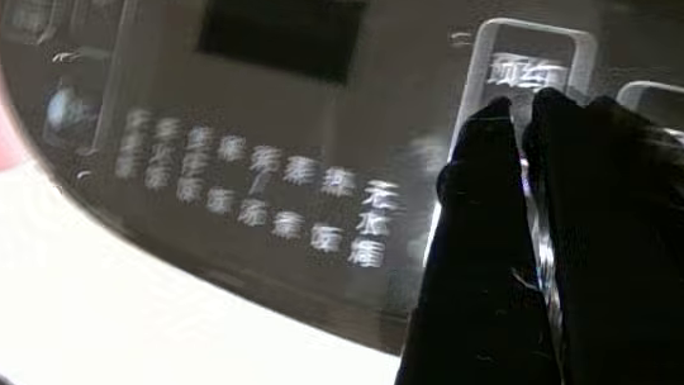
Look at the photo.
depth of the surface at <411, 15>
Answer in a sentence.
Answer:
Its depth is about 14.8cm.
Between the surface at <280, 22> and the surface at <274, 129>, what's the distance? Tell me briefly.
Answer:
Best guess: 2.2cm.
is the surface at <194, 117> closer than 14cm to the camera
Answer:
No
hey which is further back, the surface at <274, 129> or the surface at <162, 334>
Answer in a sentence.
Answer:
That's the surface at <162, 334>.
What is the depth value of the surface at <307, 19>? Answer in a sentence.
Answer:
I'd say 16.1cm.
